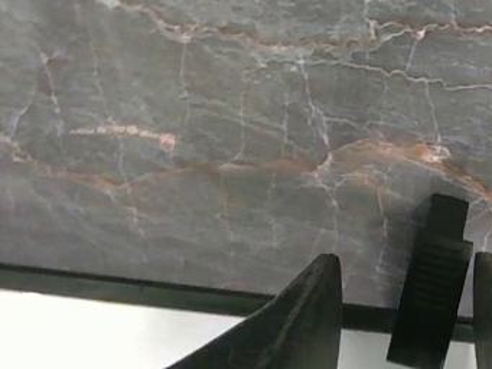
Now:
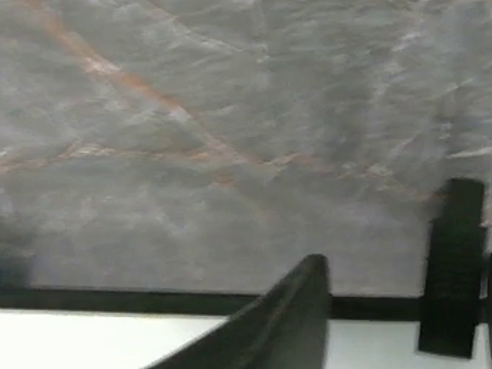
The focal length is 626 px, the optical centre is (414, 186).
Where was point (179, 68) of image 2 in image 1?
out of view
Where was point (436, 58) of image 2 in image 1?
[16, 25]
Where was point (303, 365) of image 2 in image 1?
on the gripper
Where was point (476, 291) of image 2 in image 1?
moved
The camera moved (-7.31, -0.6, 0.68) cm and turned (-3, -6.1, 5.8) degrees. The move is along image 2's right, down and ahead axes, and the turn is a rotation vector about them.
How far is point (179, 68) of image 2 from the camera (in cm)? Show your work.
Match in image 1: out of view, so can't triangulate
Estimated depth ≈ 12.7 cm
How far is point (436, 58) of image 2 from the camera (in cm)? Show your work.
Match in image 1: (16, 25)
Lens distortion: small
Without the rotation = (16, 25) rotated by (3, 6.1, -5.8) degrees = (85, 37)
Disparity in x = 85 - 436 = -351 px
Pixels from centre = 85 - 414 = -329 px
Depth = (focal length · move right - pixels from centre · move ahead) / disparity = (626 · (-7.31) - (-329) · 0.68) / (-351) = (-4576.06 - (-223.72)) / (-351) = -4352.34 / (-351) = 12.4 cm
